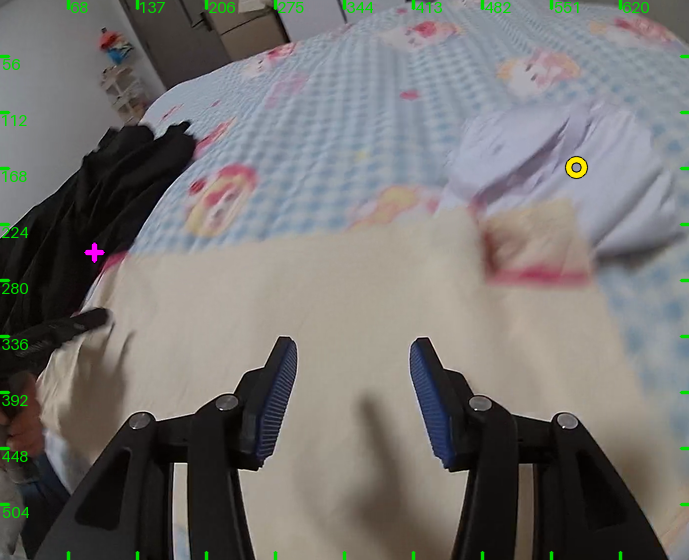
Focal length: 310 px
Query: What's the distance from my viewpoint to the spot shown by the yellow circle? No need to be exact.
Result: 172mm
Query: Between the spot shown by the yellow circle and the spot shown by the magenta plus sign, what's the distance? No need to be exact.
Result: 666mm
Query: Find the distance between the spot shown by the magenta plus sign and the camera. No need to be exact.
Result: 407mm
